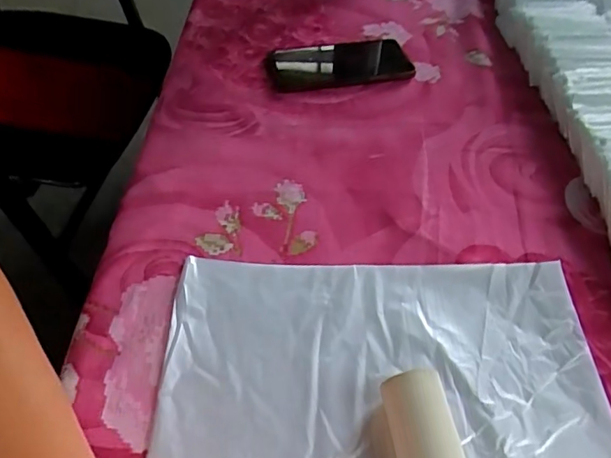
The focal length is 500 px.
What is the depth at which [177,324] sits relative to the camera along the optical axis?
366 millimetres

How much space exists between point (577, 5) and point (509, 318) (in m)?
0.403

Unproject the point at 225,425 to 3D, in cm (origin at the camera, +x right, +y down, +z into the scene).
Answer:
(-5.3, 12.9, 32.5)

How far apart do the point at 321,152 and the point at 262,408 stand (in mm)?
253

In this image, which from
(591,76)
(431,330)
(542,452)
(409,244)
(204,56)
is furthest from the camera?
(204,56)

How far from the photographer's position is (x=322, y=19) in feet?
2.026

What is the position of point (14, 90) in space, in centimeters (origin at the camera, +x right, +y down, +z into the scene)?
(-50.7, -24.1, 86.2)

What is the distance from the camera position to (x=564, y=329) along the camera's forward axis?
370 millimetres

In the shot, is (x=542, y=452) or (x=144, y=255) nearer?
(x=542, y=452)

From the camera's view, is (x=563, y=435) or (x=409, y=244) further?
(x=409, y=244)

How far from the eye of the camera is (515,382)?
34.8 centimetres

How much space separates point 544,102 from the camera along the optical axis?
542mm

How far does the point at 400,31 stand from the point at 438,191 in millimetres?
254

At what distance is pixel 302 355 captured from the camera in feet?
1.164

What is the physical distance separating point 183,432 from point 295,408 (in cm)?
7.3

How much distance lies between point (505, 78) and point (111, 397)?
50.9cm

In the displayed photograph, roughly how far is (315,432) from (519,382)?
148 millimetres

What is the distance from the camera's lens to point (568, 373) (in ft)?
1.147

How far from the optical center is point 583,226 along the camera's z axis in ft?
1.428

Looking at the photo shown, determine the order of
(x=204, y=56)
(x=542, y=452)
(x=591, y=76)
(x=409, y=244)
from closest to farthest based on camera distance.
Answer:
(x=542, y=452) → (x=409, y=244) → (x=591, y=76) → (x=204, y=56)

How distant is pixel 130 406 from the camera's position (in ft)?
1.082

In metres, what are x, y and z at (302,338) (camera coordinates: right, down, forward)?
(-0.002, 0.081, 0.363)

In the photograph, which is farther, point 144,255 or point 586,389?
point 144,255
